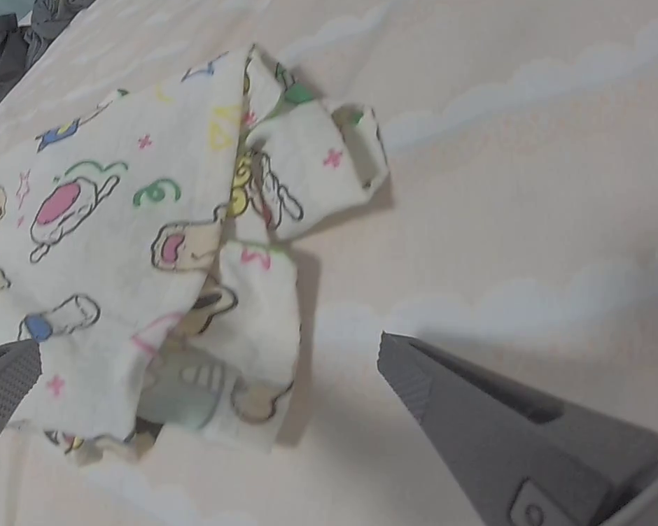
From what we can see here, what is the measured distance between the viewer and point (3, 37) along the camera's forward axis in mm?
388

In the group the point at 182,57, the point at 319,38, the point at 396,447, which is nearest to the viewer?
the point at 396,447

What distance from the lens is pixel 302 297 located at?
0.459 feet

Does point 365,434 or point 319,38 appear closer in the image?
point 365,434

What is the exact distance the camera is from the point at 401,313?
12.8 cm

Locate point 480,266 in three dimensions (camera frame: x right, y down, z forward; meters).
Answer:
(0.050, 0.003, 0.123)

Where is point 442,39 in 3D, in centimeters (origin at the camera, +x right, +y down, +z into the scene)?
(5.7, -9.3, 14.6)

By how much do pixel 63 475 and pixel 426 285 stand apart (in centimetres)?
18.3

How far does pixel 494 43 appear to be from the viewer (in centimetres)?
13.5

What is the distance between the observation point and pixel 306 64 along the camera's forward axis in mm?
179

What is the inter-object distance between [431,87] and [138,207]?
0.138 metres

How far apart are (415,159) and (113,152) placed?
0.454 feet

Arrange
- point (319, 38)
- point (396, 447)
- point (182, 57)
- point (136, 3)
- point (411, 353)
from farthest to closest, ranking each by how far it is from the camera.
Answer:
1. point (136, 3)
2. point (182, 57)
3. point (319, 38)
4. point (396, 447)
5. point (411, 353)

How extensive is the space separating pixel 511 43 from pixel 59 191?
0.221 m

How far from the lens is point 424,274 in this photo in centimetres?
12.9

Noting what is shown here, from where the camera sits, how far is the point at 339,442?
119mm

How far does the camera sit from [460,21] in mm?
143

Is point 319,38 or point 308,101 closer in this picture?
point 308,101

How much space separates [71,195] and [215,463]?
0.450 ft

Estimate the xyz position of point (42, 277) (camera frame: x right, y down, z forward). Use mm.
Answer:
(-130, 14, 136)

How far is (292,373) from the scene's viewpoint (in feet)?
0.426

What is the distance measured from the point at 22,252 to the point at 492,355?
0.678 ft

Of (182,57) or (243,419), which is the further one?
(182,57)
